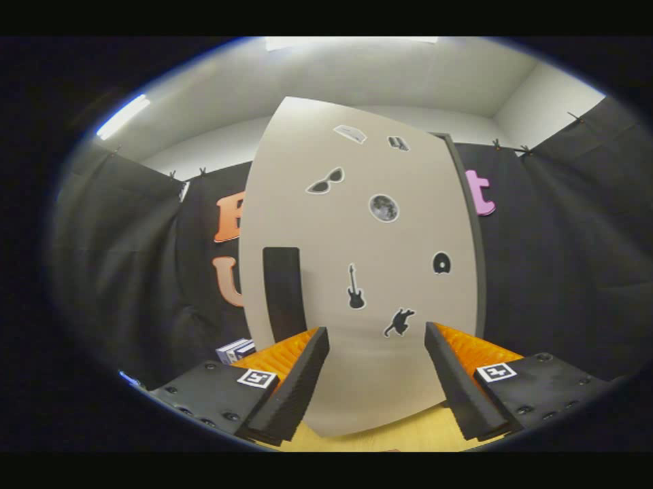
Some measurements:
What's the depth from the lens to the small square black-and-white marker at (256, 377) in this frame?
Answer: Approx. 3.1 inches
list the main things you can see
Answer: A two-fingered gripper, a pale panel with black-and-white stickers, colourful letters, black curtains and ceiling lights.
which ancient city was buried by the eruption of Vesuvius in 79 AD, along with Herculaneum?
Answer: Pompeii was buried along with Herculaneum.
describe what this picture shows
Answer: A fisheye view of a gripper with orange and black fingers in front of a tilted beige panel covered in stickers, with big colourful letters on dark curtains behind it.
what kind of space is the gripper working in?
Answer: It's an indoor area enclosed by black curtains, with a white ceiling and bright lights above.
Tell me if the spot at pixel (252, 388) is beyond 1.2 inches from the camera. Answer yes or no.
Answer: Yes
